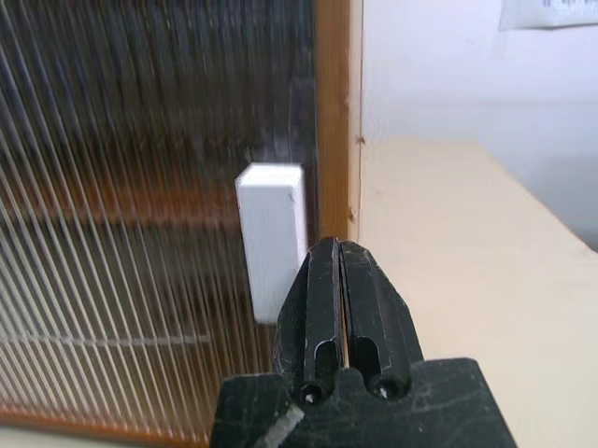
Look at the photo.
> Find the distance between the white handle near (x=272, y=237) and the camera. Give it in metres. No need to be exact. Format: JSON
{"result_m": 0.11}
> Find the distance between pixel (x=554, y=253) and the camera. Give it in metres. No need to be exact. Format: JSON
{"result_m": 0.42}
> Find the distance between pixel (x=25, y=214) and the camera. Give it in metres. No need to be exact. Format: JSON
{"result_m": 0.15}
